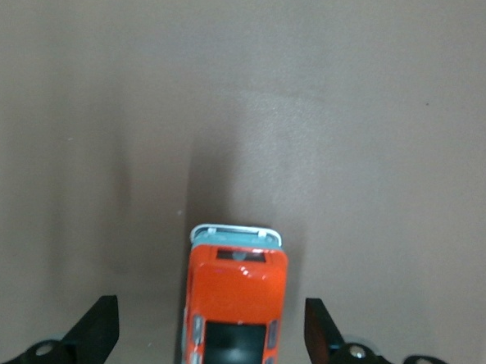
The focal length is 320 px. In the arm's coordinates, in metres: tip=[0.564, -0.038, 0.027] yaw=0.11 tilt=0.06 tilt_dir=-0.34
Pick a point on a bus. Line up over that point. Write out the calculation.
Bus: pixel (235, 316)
Where the gripper would land: (214, 306)
Gap right in the image ≈ 0.009 m
Gap up in the image ≈ 0.003 m
Image right, in the arm's axes = (cos(yaw), sin(yaw)) = (cos(0.11), sin(0.11)) = (0.994, 0.110)
Image up, in the arm's axes = (-sin(yaw), cos(yaw)) = (-0.110, 0.994)
Move = gap right × image right + gap up × image up = 0.009 × (0.994, 0.110) + 0.003 × (-0.110, 0.994) = (0.009, 0.004) m
Target = tip + move = (0.564, -0.038) + (0.009, 0.004) = (0.573, -0.034) m
Length of the move = √(0.009² + 0.004²) = 0.010 m
Lined up already (within 0.02 m)? 0.010 < 0.02, so yes
